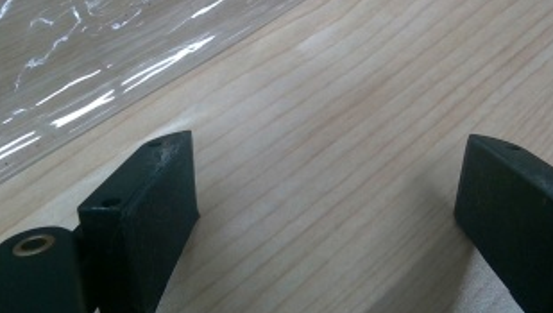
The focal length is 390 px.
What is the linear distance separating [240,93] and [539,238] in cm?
8.9

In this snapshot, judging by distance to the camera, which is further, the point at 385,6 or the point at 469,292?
the point at 385,6

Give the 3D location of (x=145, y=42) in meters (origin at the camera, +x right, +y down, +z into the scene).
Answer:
(-0.045, -0.040, 0.135)

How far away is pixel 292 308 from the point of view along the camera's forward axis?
97mm

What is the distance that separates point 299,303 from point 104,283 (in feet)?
0.165

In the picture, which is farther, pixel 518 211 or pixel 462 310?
pixel 462 310

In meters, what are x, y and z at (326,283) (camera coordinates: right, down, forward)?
(0.013, 0.032, 0.099)

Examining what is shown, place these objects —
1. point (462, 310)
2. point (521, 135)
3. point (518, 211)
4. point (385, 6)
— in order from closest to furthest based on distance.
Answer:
point (518, 211) → point (462, 310) → point (521, 135) → point (385, 6)

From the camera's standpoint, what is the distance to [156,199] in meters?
0.070

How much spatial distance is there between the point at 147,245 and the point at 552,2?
160mm

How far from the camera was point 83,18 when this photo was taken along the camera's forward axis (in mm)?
140

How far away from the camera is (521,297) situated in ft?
0.239

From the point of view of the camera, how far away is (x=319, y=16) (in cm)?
13.8

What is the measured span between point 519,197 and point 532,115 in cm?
6.1

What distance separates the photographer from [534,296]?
7.0 centimetres

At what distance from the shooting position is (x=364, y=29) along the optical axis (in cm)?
13.5

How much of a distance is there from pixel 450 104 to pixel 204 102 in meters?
0.078

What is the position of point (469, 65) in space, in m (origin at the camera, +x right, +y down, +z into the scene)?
(0.065, -0.031, 0.127)

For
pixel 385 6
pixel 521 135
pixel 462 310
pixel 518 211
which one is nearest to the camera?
pixel 518 211

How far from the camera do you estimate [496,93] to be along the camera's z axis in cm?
12.2

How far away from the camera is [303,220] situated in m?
0.106

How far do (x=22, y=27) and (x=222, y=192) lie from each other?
9.8cm

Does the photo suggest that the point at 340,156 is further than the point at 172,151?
Yes
